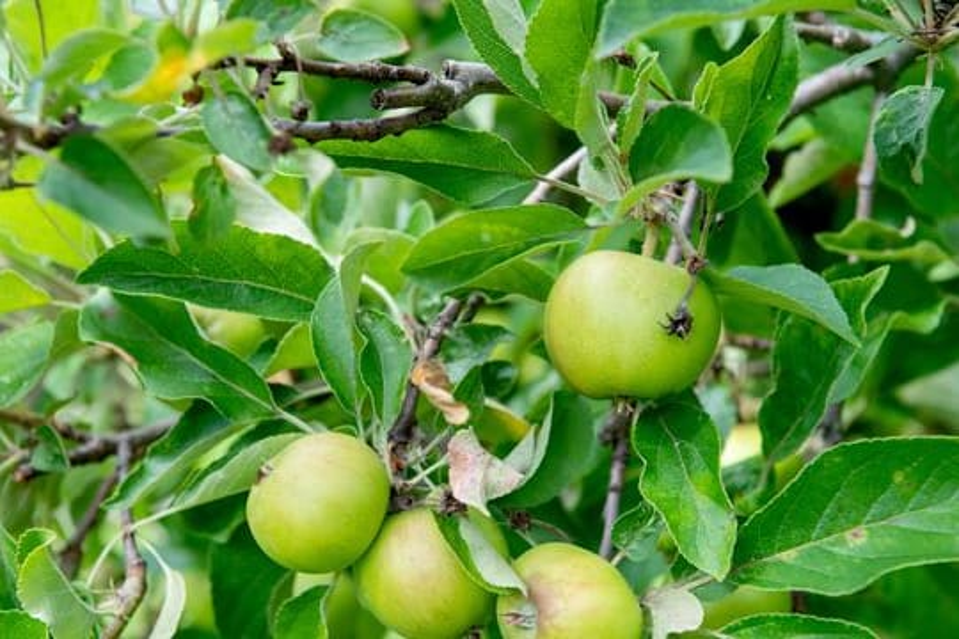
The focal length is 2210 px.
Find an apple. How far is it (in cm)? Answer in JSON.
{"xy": [629, 327], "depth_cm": 70.4}
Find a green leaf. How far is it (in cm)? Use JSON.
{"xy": [221, 272], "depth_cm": 77.4}
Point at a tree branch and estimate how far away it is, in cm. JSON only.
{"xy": [412, 391], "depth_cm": 77.7}
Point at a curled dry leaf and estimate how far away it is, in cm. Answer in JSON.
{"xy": [478, 473], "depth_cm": 71.7}
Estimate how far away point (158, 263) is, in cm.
75.8
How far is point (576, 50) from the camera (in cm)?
71.3
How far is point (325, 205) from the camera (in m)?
0.672
